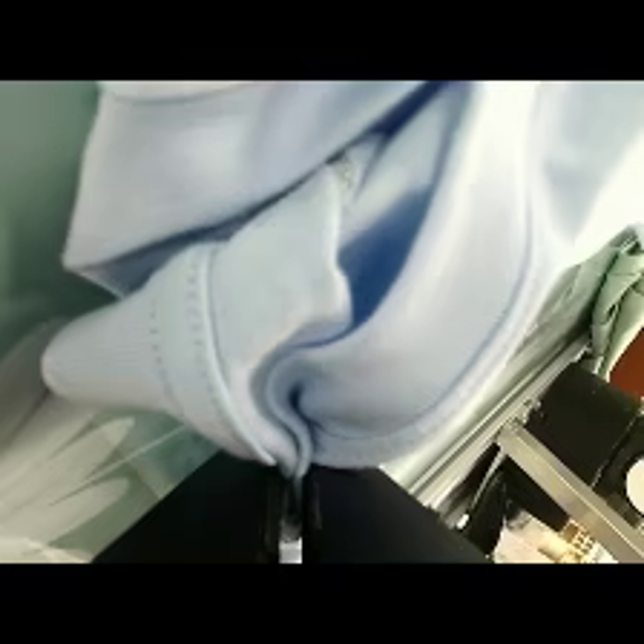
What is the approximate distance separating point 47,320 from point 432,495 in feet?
1.266

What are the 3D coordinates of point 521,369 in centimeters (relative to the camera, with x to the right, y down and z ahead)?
(17.2, 2.8, 53.5)

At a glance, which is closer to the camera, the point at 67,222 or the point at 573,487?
the point at 67,222

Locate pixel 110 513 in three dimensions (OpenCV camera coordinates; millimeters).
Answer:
(-48, 46, 174)

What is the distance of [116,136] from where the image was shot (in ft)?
0.362

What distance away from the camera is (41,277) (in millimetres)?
117

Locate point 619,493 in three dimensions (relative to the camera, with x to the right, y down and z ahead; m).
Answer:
(0.250, 0.125, 0.541)

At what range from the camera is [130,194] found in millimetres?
114

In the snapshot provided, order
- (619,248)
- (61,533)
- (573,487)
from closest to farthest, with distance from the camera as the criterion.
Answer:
1. (61,533)
2. (573,487)
3. (619,248)

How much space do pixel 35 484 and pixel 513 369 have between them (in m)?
0.422

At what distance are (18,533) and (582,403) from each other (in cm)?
52.4

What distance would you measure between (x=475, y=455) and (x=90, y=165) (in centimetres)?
44.9

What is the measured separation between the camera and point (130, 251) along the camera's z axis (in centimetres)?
11.8

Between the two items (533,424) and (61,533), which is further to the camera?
(533,424)

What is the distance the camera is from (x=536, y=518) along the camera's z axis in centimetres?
57.7

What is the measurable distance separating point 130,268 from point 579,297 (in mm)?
521

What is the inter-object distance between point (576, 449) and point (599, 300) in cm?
15.0

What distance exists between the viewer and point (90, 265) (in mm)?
119

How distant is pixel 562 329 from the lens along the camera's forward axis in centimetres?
58.6

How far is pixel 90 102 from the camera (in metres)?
0.106

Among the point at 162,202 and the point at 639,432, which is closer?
the point at 162,202

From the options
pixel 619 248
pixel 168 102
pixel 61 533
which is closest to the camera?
pixel 168 102

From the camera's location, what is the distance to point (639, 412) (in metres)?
0.567
